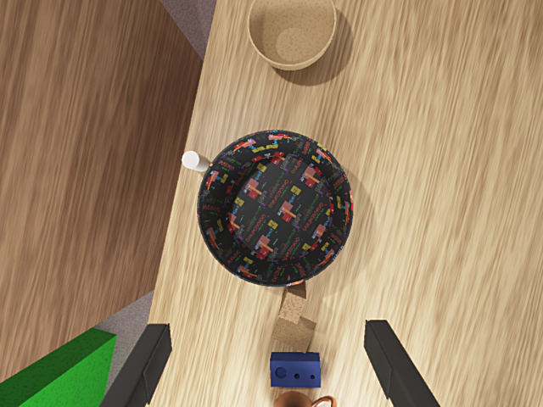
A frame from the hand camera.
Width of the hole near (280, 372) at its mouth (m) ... 0.020
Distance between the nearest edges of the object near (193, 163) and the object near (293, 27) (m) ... 0.180
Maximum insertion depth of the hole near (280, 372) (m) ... 0.008
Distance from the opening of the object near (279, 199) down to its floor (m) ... 0.096
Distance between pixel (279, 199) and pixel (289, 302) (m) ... 0.178
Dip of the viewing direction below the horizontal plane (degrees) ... 84
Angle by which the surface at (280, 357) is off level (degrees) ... 88
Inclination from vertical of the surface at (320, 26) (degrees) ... 36
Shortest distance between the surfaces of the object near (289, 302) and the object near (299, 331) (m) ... 0.022
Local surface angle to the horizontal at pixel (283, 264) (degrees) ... 68
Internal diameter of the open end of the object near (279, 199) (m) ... 0.220
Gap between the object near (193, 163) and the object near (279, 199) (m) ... 0.035
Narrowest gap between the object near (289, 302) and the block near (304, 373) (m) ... 0.091
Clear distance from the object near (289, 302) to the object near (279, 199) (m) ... 0.007
